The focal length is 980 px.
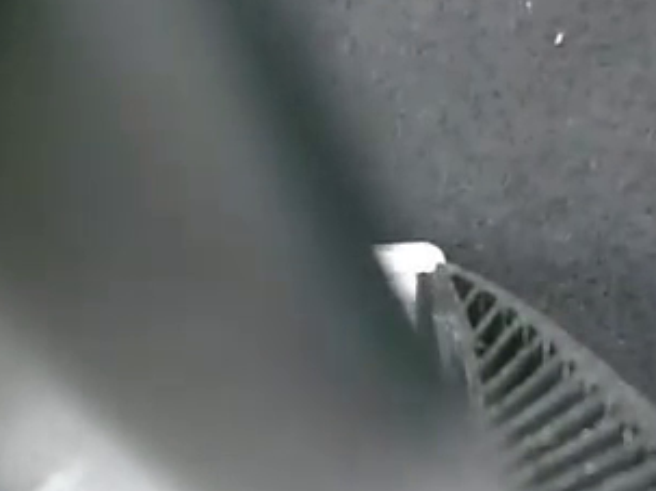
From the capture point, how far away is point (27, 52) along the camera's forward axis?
0.15 metres

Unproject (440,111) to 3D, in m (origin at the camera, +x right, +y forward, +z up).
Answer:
(0.017, 0.151, 0.021)

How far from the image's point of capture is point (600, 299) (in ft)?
0.48

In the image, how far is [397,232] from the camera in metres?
0.15

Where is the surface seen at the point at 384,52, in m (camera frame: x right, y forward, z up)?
(0.009, 0.153, 0.030)

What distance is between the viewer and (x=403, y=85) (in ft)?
0.50

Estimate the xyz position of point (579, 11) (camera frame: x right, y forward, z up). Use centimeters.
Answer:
(3.9, 14.6, 3.6)

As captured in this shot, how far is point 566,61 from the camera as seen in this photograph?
147 mm

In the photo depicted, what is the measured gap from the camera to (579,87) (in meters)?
0.15

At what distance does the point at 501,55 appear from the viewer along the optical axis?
14.9 cm

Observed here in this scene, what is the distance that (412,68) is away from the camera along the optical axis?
152 mm

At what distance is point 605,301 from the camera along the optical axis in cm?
14.8

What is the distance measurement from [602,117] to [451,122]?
0.02 metres
